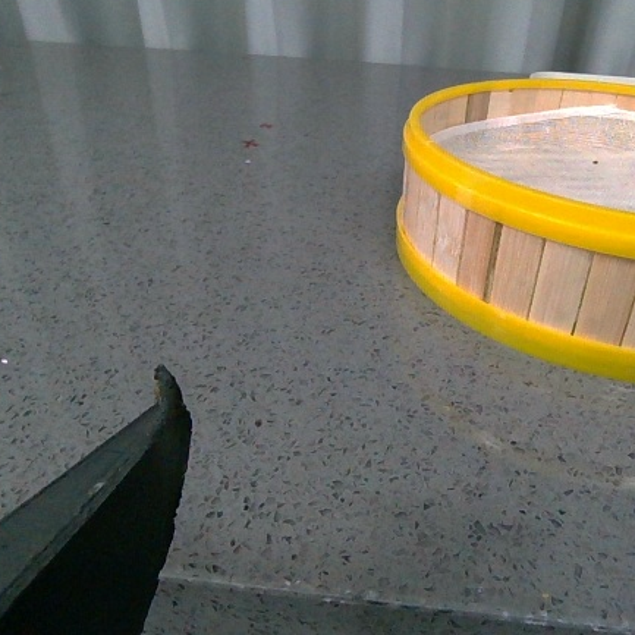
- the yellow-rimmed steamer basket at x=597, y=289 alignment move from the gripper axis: Right: 72 millimetres, down: 37 millimetres.
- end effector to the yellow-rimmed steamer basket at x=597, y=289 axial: 107 millimetres.
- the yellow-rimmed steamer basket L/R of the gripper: Right.
